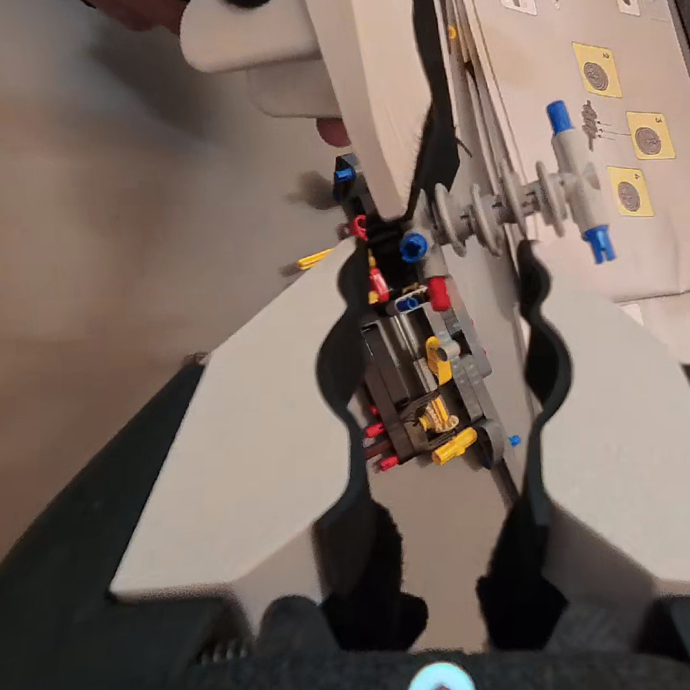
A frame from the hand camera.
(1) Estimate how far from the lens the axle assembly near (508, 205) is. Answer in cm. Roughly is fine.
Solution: About 13 centimeters from the camera.
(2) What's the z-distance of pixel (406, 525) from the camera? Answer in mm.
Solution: About 266 millimeters.
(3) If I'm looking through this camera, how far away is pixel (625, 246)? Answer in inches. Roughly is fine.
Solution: The camera is 12 inches from pixel (625, 246).
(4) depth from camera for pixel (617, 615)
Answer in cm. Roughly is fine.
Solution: Close to 6 centimeters.
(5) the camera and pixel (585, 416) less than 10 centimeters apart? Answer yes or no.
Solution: Yes
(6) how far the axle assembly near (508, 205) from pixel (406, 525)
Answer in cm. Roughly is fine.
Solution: About 18 centimeters.
